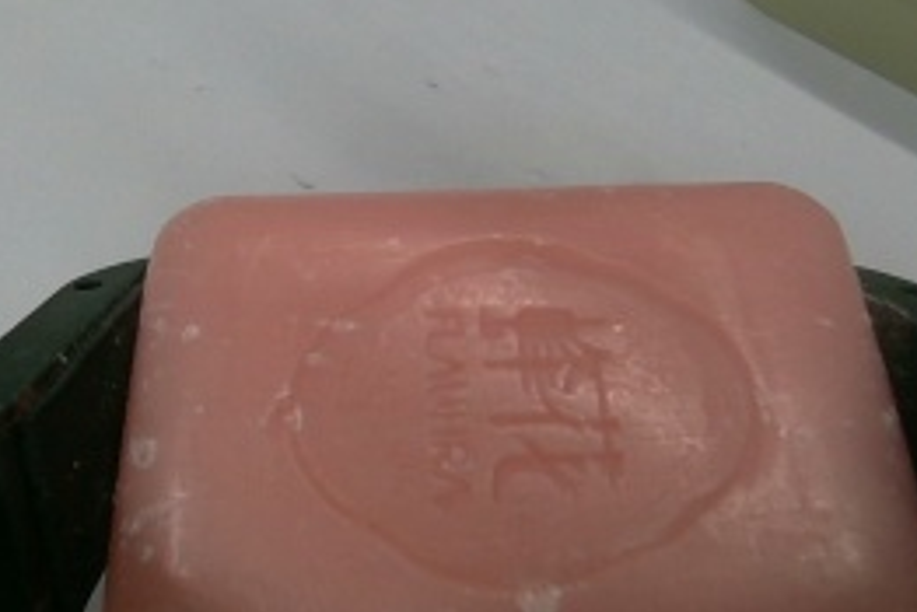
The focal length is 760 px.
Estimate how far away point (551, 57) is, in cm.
12.7
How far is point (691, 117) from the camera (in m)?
0.12
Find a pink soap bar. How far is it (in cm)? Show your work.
Position in the image: (519, 470)
Edge pixels: (126, 443), (899, 437)
Apparent span = sqrt((899 - 126)^2 + (443 - 437)^2) = 773 px
Actual span: about 7.0 cm
Distance from the camera = focal length * actual span / apparent span = 760 * 7.0 / 773 = 6.9 cm
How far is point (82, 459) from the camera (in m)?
0.07
